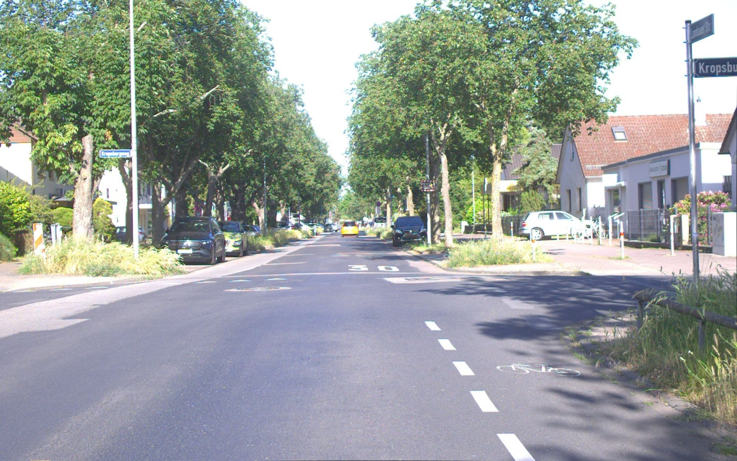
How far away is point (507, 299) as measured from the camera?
19639 millimetres

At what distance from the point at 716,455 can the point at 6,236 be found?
137 ft

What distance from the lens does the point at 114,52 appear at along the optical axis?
38.1 m

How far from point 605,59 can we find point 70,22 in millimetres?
18845

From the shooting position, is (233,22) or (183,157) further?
(183,157)

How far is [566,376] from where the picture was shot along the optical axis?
12.0 meters

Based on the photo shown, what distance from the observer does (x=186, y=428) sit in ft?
29.7

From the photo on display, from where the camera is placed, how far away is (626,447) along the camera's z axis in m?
8.49

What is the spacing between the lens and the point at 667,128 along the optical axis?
70.7m

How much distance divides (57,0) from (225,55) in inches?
290

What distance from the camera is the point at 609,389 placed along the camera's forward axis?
36.6ft

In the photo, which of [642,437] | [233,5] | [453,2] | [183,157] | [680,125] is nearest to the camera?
[642,437]

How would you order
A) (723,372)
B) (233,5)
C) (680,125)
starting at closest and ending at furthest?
(723,372) < (233,5) < (680,125)

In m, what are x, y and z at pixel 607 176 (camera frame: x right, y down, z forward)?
(12.44, -2.55, 67.77)

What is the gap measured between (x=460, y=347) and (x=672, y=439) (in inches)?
212

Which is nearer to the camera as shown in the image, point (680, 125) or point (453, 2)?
point (453, 2)

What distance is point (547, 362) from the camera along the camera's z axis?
13.1 m

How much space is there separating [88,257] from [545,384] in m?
24.2

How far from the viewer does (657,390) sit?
36.0 feet

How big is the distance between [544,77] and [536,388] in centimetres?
2357

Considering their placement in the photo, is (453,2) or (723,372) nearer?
(723,372)

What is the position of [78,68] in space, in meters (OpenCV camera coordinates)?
(-8.00, -4.35, 36.56)

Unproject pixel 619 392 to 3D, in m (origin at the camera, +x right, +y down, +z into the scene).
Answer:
(2.11, 1.38, 10.96)
